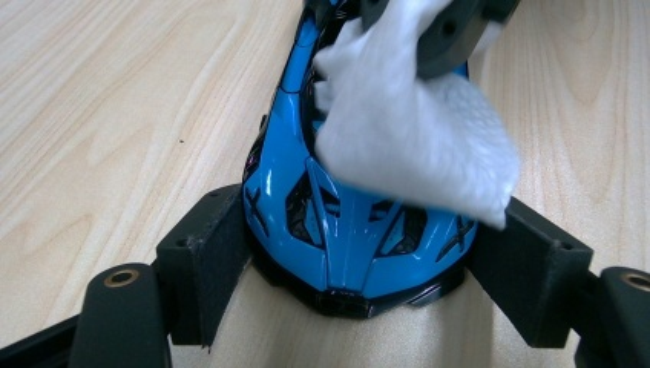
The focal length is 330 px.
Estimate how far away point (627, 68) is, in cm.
13.8
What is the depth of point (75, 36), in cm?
17.0
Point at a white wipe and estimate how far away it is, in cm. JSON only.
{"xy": [414, 143], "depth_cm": 5.8}
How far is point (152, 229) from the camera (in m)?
0.116
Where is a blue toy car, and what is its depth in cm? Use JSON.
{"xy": [364, 252], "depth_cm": 7.9}
